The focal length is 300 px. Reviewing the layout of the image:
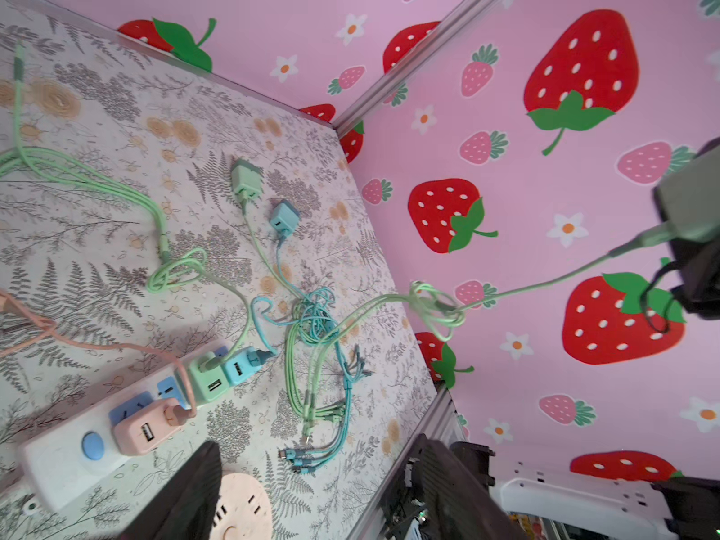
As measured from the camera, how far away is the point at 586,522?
0.44 m

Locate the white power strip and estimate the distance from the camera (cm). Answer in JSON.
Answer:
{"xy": [59, 462], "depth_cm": 19.0}

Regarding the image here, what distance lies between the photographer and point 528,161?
27.19 inches

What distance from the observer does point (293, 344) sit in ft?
1.46

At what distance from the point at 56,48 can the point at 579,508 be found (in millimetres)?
850

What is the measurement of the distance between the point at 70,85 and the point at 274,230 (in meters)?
0.30

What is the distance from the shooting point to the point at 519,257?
0.72 m

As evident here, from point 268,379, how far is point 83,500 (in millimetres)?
210

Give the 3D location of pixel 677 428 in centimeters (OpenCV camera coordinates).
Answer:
(58.6, 27.7, 63.2)

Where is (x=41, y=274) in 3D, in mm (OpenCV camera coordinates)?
(-287, 3, 238)

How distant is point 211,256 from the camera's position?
387 mm

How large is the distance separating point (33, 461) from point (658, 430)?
3.073 ft

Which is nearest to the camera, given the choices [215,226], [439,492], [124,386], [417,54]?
[439,492]

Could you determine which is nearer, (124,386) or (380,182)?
(124,386)

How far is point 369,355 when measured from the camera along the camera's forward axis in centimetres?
60.6

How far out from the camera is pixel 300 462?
38.1 centimetres

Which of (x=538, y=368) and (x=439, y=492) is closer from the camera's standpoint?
(x=439, y=492)

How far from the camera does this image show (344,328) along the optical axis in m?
0.57
